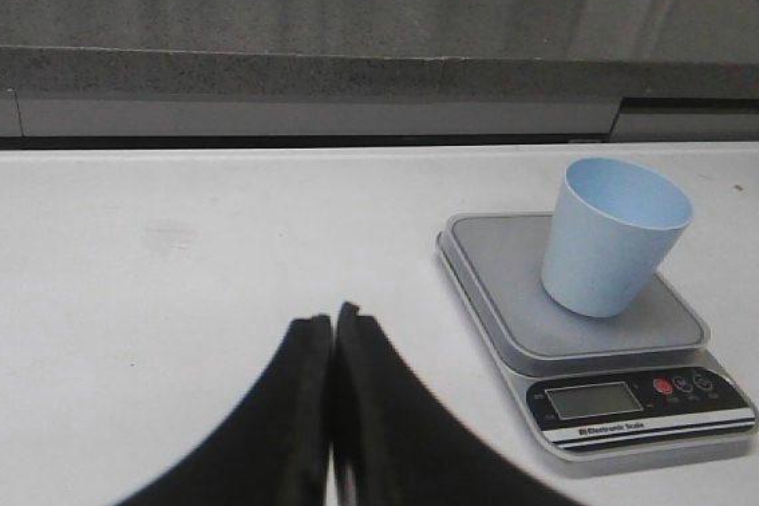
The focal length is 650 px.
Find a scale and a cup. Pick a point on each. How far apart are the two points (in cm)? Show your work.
Scale: pixel (627, 384), depth: about 40.4 cm
Cup: pixel (635, 208), depth: about 43.2 cm
Offset across the image: about 10.9 cm
Depth offset = 43.2 - 40.4 = 2.8 cm
Straight-line distance = sqrt(offset across the image^2 + depth offset^2) = sqrt(10.9^2 + 2.8^2) = 11.3 cm
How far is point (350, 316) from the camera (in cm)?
12.2
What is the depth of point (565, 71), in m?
0.639
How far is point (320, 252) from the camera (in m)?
0.511
